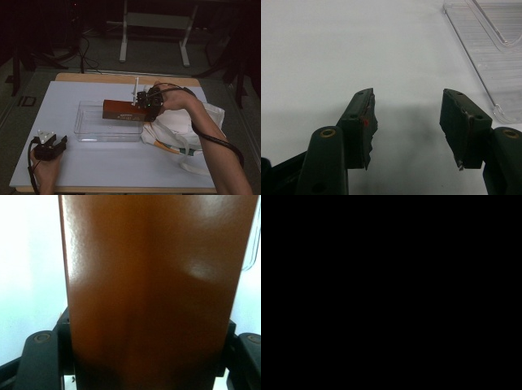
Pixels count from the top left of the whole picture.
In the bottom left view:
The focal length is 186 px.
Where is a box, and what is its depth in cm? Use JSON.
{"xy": [151, 297], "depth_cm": 6.4}
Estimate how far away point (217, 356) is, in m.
0.072
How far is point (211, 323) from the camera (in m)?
0.067
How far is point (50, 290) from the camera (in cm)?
23.5
